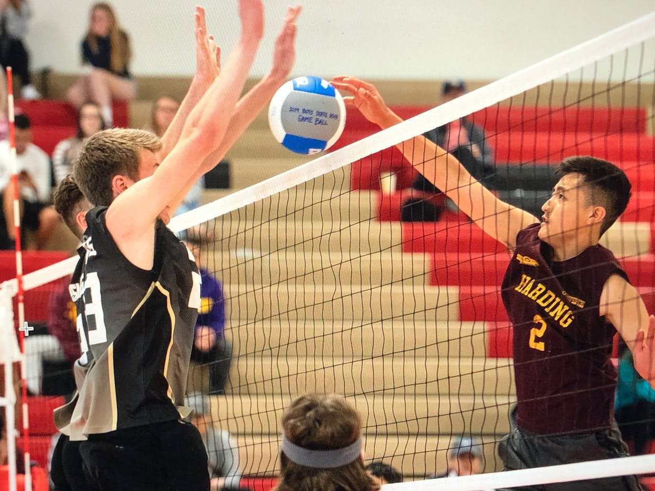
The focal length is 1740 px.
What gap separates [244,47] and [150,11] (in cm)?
1185

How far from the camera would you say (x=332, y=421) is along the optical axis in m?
5.13

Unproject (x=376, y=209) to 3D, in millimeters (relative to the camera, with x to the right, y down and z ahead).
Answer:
(450, -328, 15841)

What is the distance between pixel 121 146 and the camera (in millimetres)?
6150

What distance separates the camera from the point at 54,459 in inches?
261

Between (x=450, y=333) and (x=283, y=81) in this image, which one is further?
(x=450, y=333)

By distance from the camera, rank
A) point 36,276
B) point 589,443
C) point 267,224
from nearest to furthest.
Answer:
1. point 589,443
2. point 36,276
3. point 267,224

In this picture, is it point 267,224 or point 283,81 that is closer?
point 283,81

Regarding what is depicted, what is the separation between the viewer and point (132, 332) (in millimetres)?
5923

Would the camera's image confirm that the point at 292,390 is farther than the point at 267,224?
No

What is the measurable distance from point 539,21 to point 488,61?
0.76m

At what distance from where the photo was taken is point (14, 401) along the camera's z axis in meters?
10.0

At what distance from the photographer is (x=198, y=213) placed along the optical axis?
8.87 metres

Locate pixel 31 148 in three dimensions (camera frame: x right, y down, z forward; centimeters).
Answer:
(-285, -93, 1679)

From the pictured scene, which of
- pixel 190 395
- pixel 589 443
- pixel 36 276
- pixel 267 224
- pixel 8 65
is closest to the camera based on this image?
pixel 589 443

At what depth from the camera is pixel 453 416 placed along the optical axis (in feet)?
41.6

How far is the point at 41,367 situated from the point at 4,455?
1.03 m

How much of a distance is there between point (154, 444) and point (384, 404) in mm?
6800

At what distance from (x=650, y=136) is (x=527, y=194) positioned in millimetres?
2577

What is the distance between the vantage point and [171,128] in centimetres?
765

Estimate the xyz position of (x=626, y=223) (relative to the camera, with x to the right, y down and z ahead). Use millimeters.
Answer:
(2671, -201, 15544)

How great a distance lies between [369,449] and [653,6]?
7024 millimetres

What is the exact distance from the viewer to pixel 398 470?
452 inches
